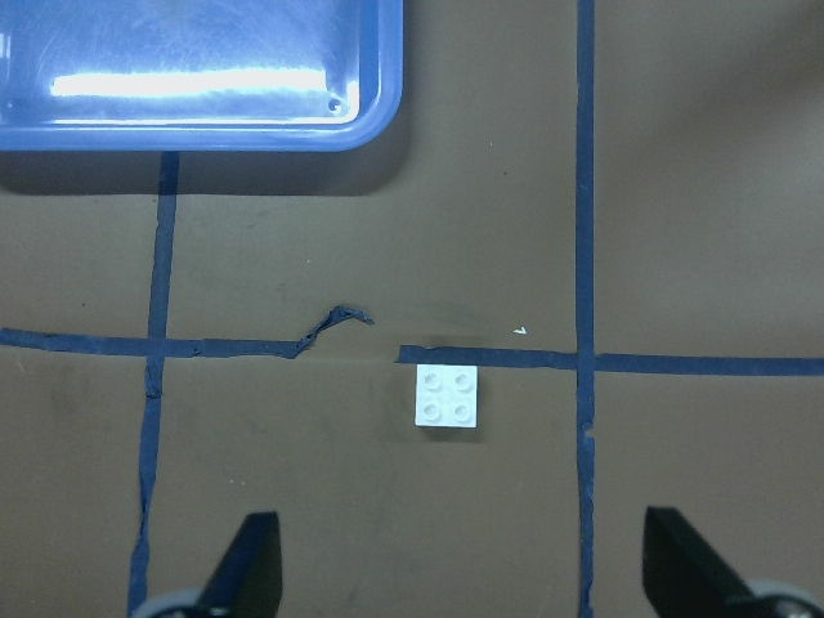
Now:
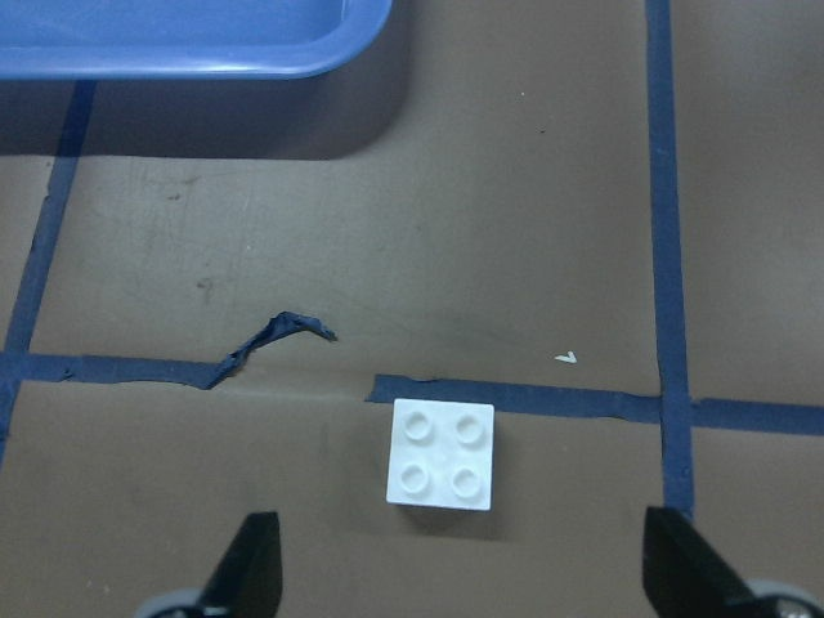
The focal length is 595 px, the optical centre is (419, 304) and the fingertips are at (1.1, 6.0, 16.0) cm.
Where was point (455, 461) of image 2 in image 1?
[455, 400]
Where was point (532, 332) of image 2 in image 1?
[498, 315]
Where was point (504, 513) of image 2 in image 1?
[483, 427]
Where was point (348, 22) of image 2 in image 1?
[373, 109]
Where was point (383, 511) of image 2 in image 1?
[410, 429]
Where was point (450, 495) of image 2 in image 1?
[452, 419]
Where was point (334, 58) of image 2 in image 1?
[367, 136]
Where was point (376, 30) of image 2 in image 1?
[393, 114]
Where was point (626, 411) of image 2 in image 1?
[556, 363]
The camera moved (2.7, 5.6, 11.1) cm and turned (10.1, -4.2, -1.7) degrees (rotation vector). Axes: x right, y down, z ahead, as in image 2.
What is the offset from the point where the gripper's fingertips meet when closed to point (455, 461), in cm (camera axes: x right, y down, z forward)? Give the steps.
In image 1: (455, 400)
Lens distortion: small
Corrected for the turn = (455, 400) rotated by (-10.1, 4.2, 1.7) degrees = (497, 515)
Parallax in y = 515 - 461 = 54 px
Pixels from centre = 515 - 304 = 211 px
Depth = (focal length × move down - pixels from centre × move ahead) / parallax = (595 × 5.6 - 211 × 11.1) / 54 = (3332 - 2342.1) / 54 = 989.9 / 54 = 18.3 cm
Right of the camera = (x - centre x) × depth / focal length = (455 - 419) × 18.3 / 595 = 1.1 cm
Down from the camera = (y - centre y) × depth / focal length = (461 - 304) × 18.3 / 595 = 4.8 cm
From the fingertips = (right, down, depth) - fingertips = (1.1, 4.8, 18.3) - (1.1, 6.0, 16.0) = (0.0, -1.2, 2.3) cm
Between the fingers? no
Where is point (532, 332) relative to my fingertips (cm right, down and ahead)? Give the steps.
In image 1: (498, 315)
Lens distortion: small
Corrected for the turn = (498, 315) rotated by (-10.1, 4.2, 1.7) degrees = (543, 425)
Parallax in y = 425 - 332 = 93 px
Pixels from centre = 425 - 304 = 121 px
Depth = (focal length × move down - pixels from centre × move ahead) / parallax = (595 × 5.6 - 121 × 11.1) / 93 = (3332 - 1343.1) / 93 = 1988.9 / 93 = 21.4 cm
Right of the camera = (x - centre x) × depth / focal length = (532 - 419) × 21.4 / 595 = 4.1 cm
Down from the camera = (y - centre y) × depth / focal length = (332 - 304) × 21.4 / 595 = 1.0 cm
From the fingertips = (right, down, depth) - fingertips = (4.1, 1.0, 21.4) - (1.1, 6.0, 16.0) = (3.0, -5.0, 5.4) cm
Between the fingers? no
